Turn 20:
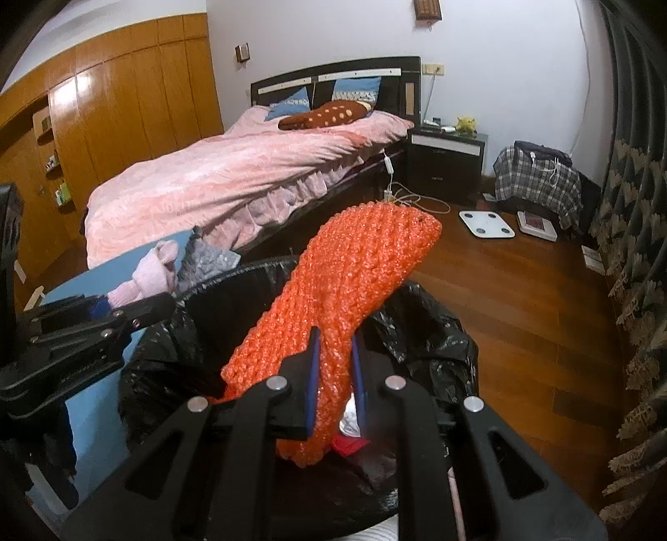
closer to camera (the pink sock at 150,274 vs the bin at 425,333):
The pink sock
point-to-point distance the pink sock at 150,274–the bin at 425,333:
10.0 in
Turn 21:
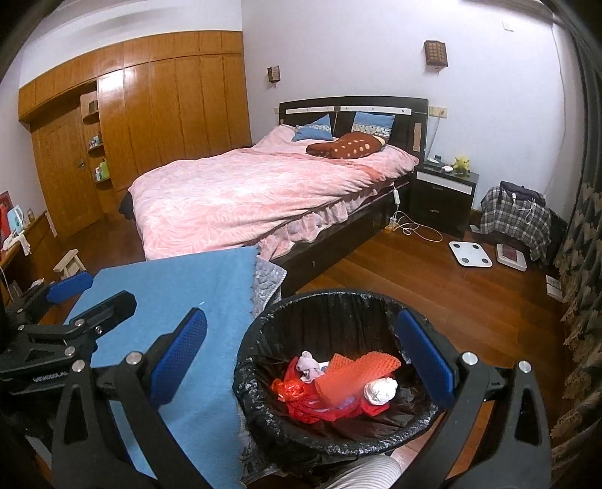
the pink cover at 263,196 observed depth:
38.2 in
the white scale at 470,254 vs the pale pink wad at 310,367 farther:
The white scale
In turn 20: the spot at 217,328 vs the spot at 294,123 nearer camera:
The spot at 217,328
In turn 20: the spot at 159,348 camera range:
8.7 in
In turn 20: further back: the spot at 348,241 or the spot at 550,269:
The spot at 550,269
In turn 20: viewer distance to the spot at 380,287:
4.4 in
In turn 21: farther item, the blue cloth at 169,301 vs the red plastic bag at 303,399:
The blue cloth
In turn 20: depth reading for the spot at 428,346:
9.0 in
